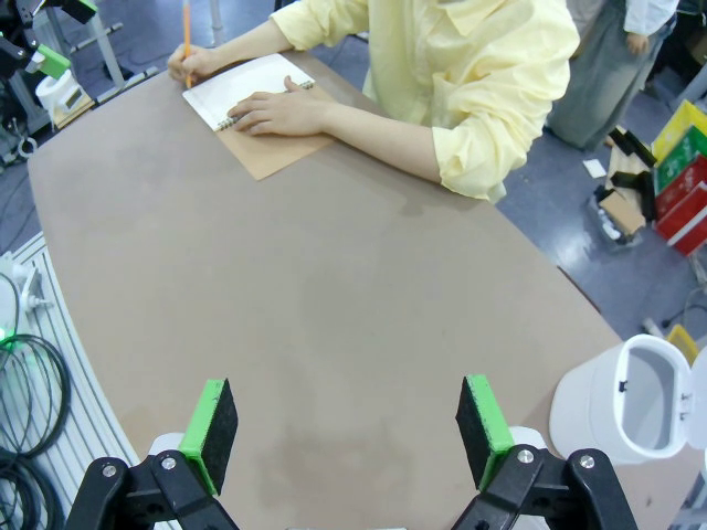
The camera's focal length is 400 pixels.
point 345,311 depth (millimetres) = 488
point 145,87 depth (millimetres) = 666
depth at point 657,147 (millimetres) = 1977
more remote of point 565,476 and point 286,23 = point 286,23
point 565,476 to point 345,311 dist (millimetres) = 412
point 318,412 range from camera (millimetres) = 432
